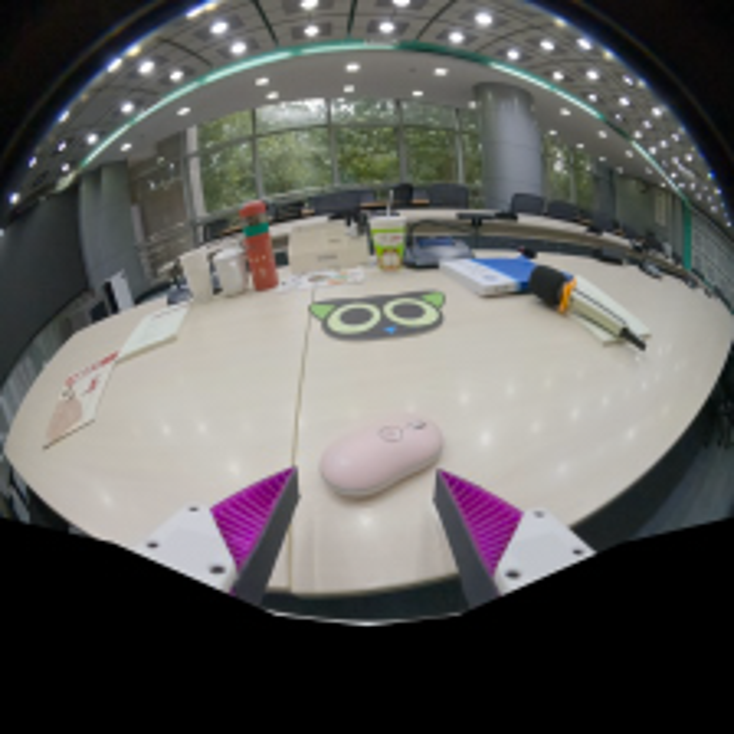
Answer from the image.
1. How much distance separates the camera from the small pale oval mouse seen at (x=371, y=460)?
~21.0 cm
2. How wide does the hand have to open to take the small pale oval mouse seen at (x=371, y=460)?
~4.8 cm
